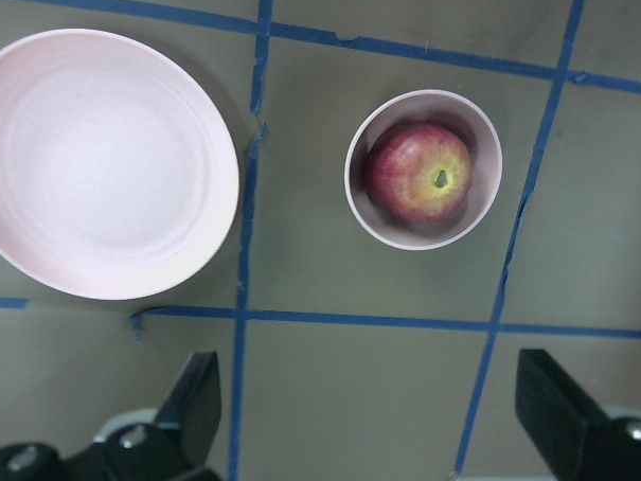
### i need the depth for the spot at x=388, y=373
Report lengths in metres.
Approx. 0.487 m

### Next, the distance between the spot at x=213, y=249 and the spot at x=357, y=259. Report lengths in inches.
Approx. 5.0 in

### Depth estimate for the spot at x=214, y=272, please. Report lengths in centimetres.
Approx. 43.0 cm

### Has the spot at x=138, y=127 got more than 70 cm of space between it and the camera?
Nope

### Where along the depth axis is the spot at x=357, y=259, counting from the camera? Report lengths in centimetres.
Approx. 44.2 cm

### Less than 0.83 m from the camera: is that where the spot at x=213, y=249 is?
Yep

